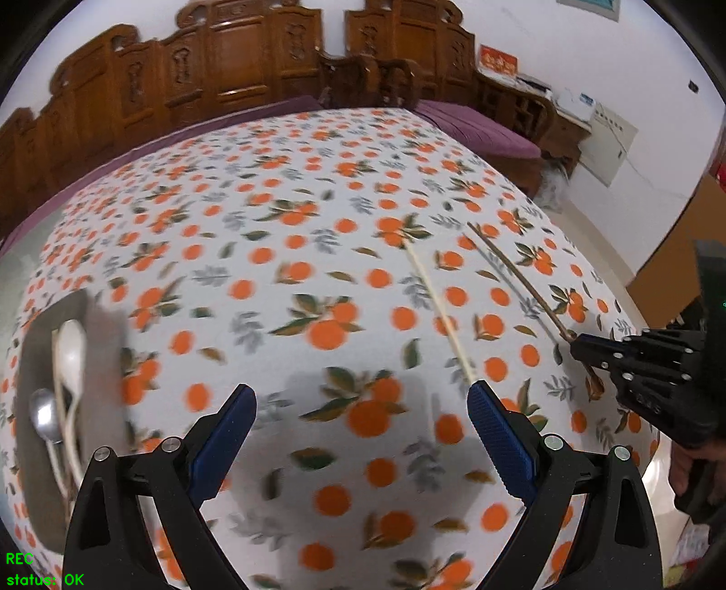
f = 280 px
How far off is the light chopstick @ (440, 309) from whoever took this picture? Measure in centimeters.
Roughly 22.3 cm.

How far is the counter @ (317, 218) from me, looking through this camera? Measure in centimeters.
Roughly 27.6 cm.

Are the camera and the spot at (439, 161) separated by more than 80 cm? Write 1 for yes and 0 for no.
0

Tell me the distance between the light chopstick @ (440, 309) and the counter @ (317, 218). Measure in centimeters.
Roughly 15.5 cm.

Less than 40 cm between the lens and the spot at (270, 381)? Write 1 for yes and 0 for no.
1

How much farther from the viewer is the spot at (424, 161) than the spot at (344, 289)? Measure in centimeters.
Roughly 15.2 cm.

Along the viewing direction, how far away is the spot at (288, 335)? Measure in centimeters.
Roughly 19.9 cm.

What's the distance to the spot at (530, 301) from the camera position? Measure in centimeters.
Roughly 23.7 cm.

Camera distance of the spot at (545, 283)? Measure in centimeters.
Roughly 25.3 cm.

